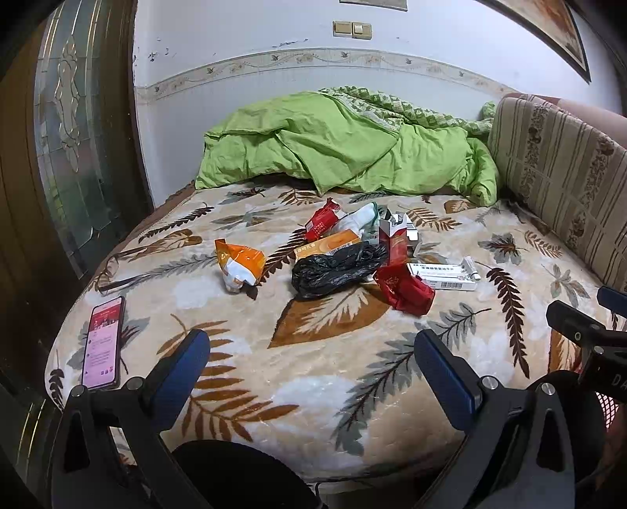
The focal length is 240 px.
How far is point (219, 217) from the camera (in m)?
0.561
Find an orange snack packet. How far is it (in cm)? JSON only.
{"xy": [239, 264], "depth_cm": 31.0}
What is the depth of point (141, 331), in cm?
25.4
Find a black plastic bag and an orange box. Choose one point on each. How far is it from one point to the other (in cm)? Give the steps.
Black plastic bag: pixel (333, 270), depth ≈ 31.2 cm
Orange box: pixel (327, 245), depth ≈ 36.4 cm
Difference across the image ≈ 3.7 cm
Depth difference = 36.4 − 31.2 = 5.2 cm
Total distance = √(difference across the image² + depth difference²) = √(3.7² + 5.2²) = 6.4 cm
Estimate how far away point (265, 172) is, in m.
0.669
